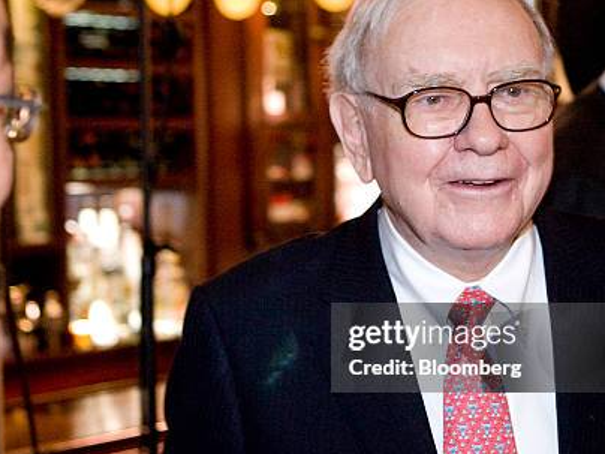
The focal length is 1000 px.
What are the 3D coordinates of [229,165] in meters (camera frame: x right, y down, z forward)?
(-0.45, -0.38, 6.13)

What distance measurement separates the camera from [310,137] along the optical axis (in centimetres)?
678

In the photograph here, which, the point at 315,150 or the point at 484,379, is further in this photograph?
the point at 315,150

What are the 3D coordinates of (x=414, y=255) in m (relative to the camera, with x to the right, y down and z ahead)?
(0.17, 0.04, 1.58)

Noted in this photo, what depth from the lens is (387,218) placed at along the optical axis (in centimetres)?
166

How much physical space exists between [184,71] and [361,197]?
5.37ft

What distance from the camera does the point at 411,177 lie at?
59.2 inches

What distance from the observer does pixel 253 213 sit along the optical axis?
6220mm

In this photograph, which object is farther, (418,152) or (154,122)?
(154,122)

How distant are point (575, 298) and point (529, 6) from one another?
46 cm

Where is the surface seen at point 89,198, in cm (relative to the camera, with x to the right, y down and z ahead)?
(-118, -16, 551)

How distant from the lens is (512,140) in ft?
4.86

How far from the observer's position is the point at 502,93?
58.3 inches

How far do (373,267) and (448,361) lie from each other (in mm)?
196

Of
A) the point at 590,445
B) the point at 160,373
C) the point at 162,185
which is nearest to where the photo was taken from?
the point at 590,445

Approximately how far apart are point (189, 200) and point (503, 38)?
4688 mm

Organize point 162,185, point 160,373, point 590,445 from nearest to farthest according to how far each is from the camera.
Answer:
point 590,445
point 160,373
point 162,185

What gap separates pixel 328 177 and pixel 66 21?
7.06 feet

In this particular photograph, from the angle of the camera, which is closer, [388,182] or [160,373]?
[388,182]

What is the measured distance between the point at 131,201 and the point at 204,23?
1195 mm

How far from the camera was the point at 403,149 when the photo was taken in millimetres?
1505

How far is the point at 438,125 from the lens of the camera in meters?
1.48

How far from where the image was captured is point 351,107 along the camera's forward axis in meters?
1.63
